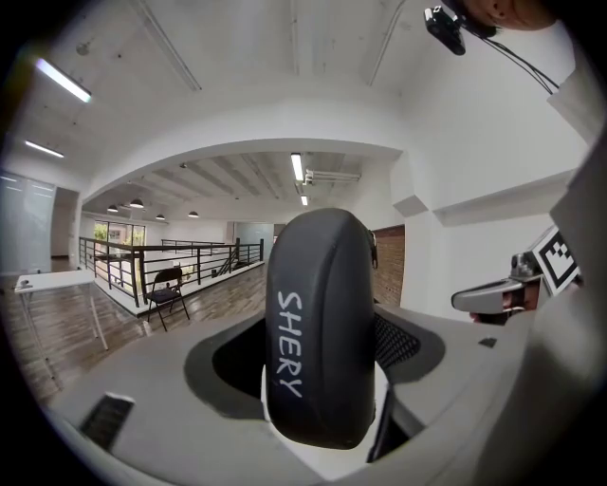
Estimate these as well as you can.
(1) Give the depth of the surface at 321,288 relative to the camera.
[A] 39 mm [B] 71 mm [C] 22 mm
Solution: B
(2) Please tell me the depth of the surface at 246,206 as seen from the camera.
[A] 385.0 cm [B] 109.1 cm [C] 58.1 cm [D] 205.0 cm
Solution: A
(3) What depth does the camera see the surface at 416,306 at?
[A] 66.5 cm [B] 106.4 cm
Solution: B
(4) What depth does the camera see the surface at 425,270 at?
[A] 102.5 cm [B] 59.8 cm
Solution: A
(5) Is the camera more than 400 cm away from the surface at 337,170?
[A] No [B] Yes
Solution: A
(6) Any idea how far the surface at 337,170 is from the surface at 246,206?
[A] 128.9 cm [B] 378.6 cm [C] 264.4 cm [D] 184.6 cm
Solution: C
